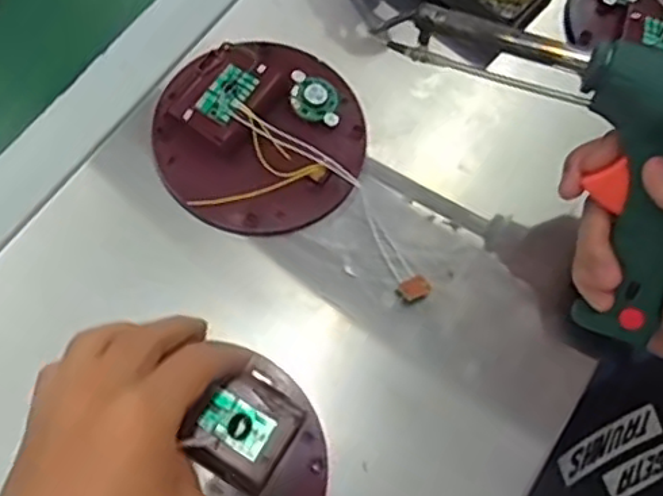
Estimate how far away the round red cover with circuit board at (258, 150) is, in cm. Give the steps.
Endpoints: (151, 139), (367, 139)
Real size ~ 12.3 cm
Size in the image = 367 - 151 = 216 px
Focal length ~ 750 px
Depth = focal length * real size / size in the image = 750 * 12.3 / 216 = 42.7 cm
